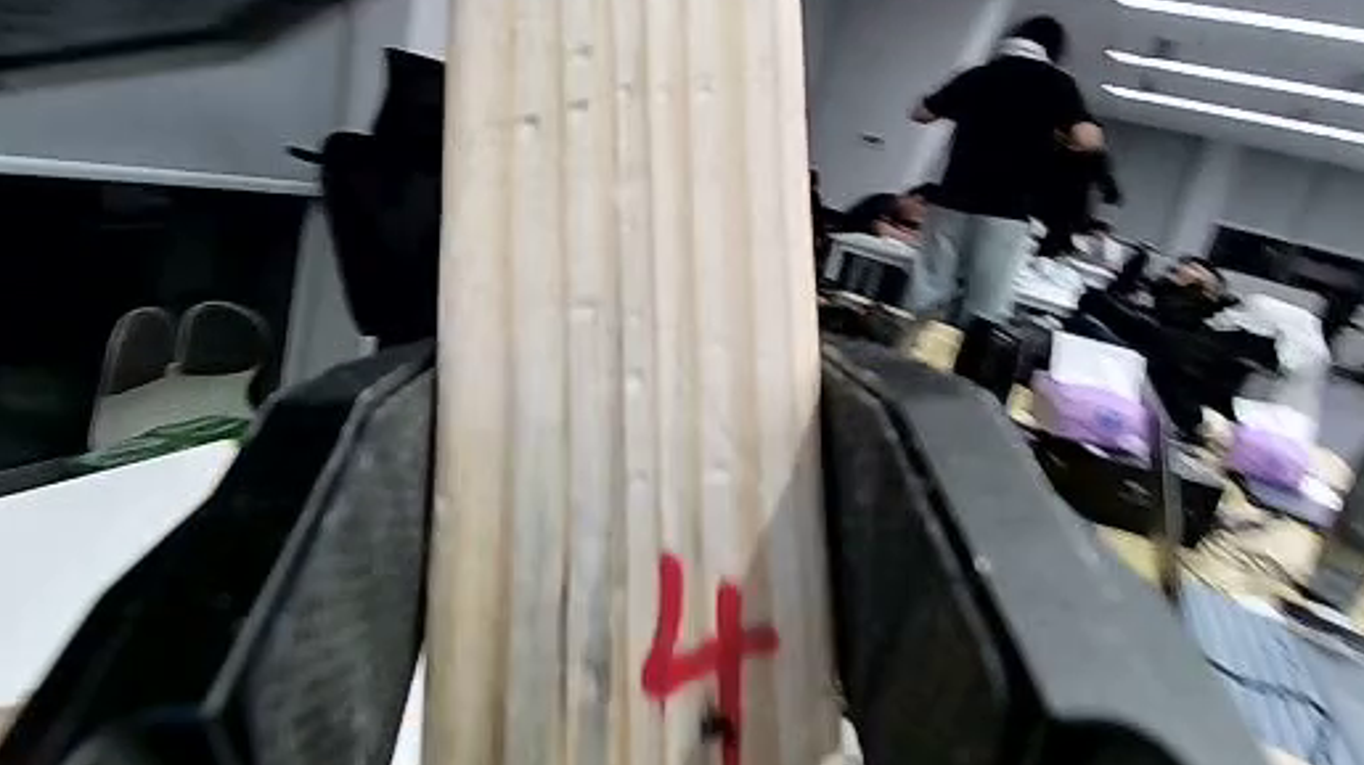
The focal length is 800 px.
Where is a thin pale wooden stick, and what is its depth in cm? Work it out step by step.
Location: (626, 440)
Opposite edges: (443, 256), (809, 256)
Span in the image = 809 - 443 = 366 px
True span ~ 4.0 cm
Distance = focal length * true span / span in the image = 800 * 4.0 / 366 = 8.7 cm
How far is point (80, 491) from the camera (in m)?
0.580
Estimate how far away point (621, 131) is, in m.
0.086
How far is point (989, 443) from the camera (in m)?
0.069
